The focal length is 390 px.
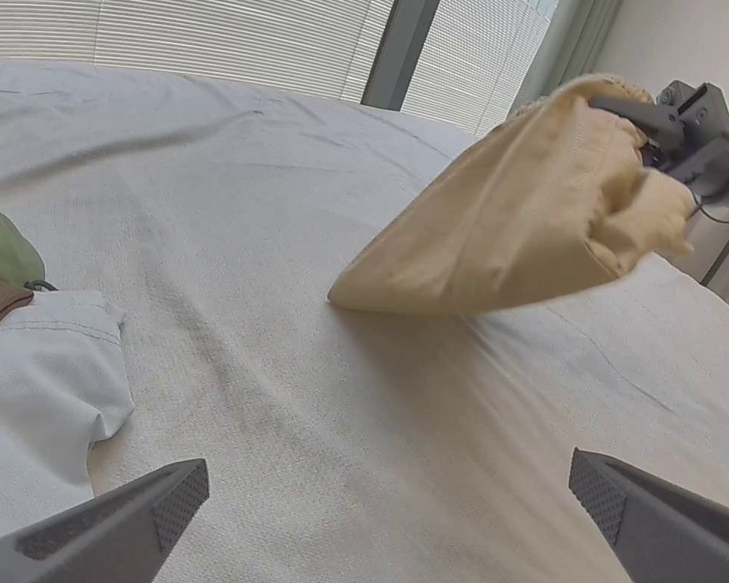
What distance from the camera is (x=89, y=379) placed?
176 millimetres

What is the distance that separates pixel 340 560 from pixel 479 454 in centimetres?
12.4

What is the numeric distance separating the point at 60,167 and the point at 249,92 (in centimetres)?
65.6

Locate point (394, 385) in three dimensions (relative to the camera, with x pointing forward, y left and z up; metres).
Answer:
(0.284, -0.022, -0.069)

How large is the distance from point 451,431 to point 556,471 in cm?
8.9

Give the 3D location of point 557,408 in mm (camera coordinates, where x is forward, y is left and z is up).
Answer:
(315, -169, -105)

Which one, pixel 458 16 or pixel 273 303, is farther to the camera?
pixel 458 16

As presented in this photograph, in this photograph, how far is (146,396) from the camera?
211 millimetres

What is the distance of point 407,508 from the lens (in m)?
0.21

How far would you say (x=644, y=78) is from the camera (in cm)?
148.7

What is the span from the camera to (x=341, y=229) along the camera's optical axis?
1.455 feet

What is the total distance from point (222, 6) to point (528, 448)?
130.0 cm

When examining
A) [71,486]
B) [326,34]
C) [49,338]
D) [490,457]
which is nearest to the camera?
[71,486]

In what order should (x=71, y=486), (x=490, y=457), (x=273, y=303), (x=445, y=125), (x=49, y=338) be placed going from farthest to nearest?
(x=445, y=125) → (x=273, y=303) → (x=490, y=457) → (x=49, y=338) → (x=71, y=486)

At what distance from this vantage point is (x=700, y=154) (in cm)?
21.9

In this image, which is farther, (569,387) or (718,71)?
(718,71)

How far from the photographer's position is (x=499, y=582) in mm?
182

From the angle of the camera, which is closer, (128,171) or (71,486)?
(71,486)

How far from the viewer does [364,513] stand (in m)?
0.20

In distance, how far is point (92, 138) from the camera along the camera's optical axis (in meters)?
0.42

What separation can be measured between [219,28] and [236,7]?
80 mm

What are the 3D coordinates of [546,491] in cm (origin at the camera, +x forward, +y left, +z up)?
(24.0, -12.6, -14.2)

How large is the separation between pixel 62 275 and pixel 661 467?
0.53 metres
